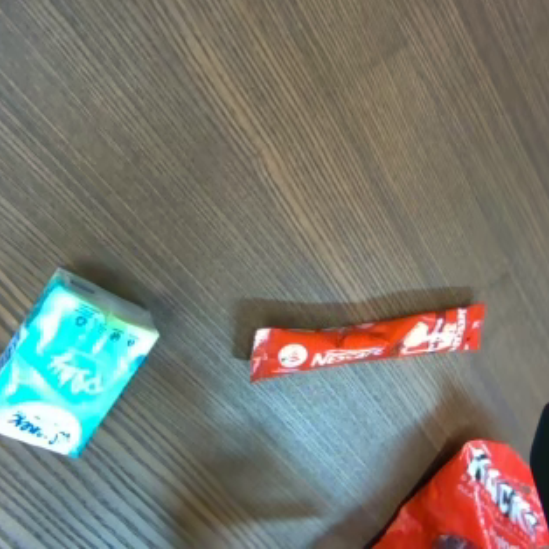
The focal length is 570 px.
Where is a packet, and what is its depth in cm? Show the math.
Location: (84, 338)
Edge pixels: (18, 439), (112, 296)
Size in the image = sqrt((112 - 18)**2 + (439 - 296)**2) = 171 px
True size ~ 7.4 cm
Depth = focal length * true size / size in the image = 570 * 7.4 / 171 = 24.7 cm
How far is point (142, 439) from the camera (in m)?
0.303
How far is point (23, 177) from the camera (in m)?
0.241
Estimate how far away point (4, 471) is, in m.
0.281
